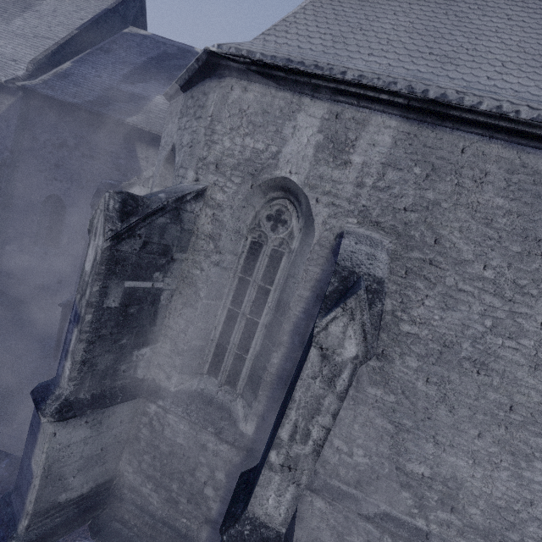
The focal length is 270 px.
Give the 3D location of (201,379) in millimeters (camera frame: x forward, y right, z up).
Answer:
(4738, -1222, -1903)

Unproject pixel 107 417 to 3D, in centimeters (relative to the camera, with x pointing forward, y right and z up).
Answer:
(424, -256, -228)

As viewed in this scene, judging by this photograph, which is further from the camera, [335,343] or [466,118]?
[466,118]

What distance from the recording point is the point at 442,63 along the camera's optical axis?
3816 millimetres

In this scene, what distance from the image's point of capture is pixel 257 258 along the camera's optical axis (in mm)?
4383

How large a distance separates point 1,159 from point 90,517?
10814 millimetres

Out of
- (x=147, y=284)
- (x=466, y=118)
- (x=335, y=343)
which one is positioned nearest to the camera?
(x=335, y=343)

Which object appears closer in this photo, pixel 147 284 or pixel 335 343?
pixel 335 343

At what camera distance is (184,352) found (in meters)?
4.52

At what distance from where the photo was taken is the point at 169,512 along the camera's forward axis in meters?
4.64

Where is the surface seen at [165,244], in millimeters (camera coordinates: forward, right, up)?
(3988, -1552, 393)

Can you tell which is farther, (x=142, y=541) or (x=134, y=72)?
(x=134, y=72)

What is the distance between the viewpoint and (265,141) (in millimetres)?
3928

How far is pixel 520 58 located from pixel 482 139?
6.26 ft

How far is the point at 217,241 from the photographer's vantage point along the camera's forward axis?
13.9 ft

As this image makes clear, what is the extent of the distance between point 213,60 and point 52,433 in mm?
5661

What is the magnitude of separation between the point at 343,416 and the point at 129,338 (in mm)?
3386

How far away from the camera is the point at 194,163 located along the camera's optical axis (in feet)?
14.1

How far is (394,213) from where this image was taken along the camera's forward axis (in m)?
3.57

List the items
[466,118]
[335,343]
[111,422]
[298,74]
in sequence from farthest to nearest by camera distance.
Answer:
[111,422], [298,74], [466,118], [335,343]

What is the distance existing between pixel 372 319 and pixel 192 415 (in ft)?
11.1

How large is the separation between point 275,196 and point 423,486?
462cm

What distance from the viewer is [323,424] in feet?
9.20
